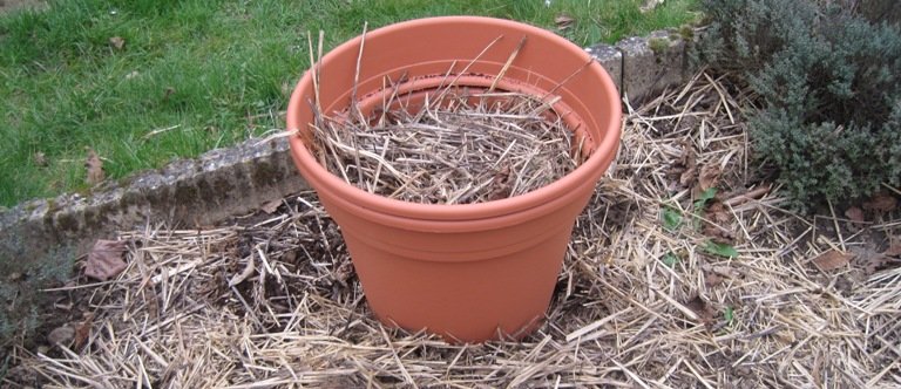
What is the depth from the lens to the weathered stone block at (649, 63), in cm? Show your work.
Edges: (621, 77), (689, 59)
Real size across the view ≈ 28.6 cm
Size in the image = sqrt((689 - 621)^2 + (77 - 59)^2) = 70 px
Focal length ≈ 830 px
Depth = focal length * real size / size in the image = 830 * 28.6 / 70 = 339.1 cm
